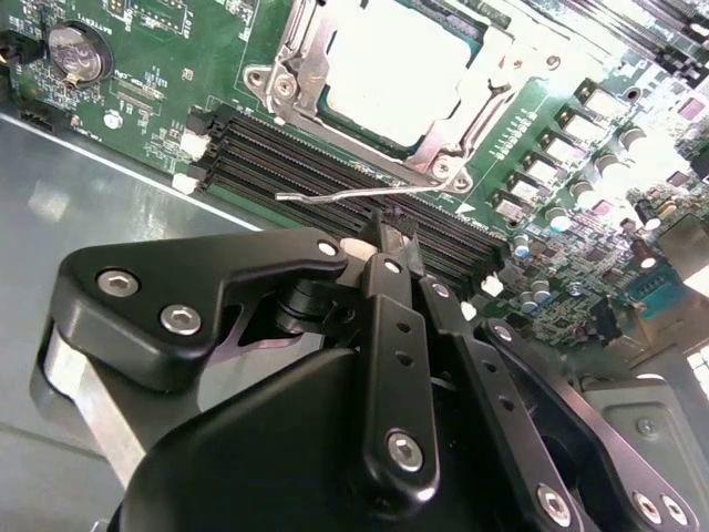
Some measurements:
closer to camera (pixel (18, 124) vs pixel (519, 402)) ... pixel (519, 402)
estimated depth of pixel (254, 239) (meters) ... 0.102
range to pixel (347, 198) (meters) ... 0.195
line length pixel (254, 239) to pixel (18, 124) (meters) ... 0.159
pixel (625, 47) or pixel (90, 241) in front ... pixel (625, 47)
